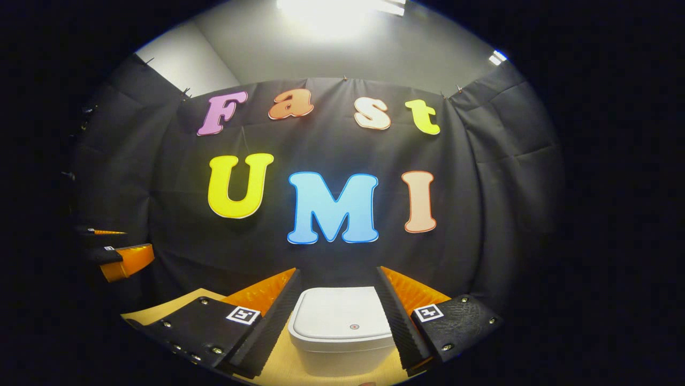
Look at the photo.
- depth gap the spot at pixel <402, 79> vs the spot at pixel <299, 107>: 19.1 centimetres.
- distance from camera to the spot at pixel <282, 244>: 56.3 centimetres.
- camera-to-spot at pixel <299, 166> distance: 61.2 centimetres.
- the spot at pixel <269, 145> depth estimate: 61.4 centimetres.
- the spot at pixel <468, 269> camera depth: 57.3 centimetres.
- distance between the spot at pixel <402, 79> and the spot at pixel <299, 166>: 101.9 centimetres.
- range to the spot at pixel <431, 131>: 69.4 centimetres.
